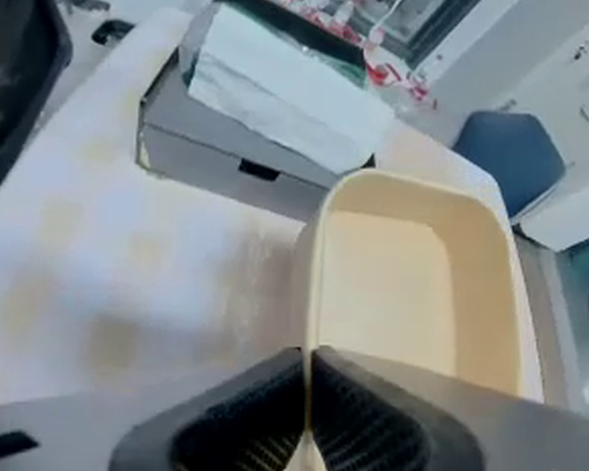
distance between the spot at (76,204) and the spot at (569,271) (cm): 337
additional distance the spot at (559,171) beyond the spot at (78,364) (cm): 73
nearer of the spot at (478,94) and the spot at (569,271): spot at (478,94)
lens-to-spot at (512,61) distance (cm): 105
true distance the spot at (78,364) to the spot at (478,94) (cm): 165
sensor-to-spot at (76,204) distance (cm): 25
the spot at (559,171) ↔ the spot at (555,299) distance (cm): 165
the spot at (555,299) z-depth (cm): 198
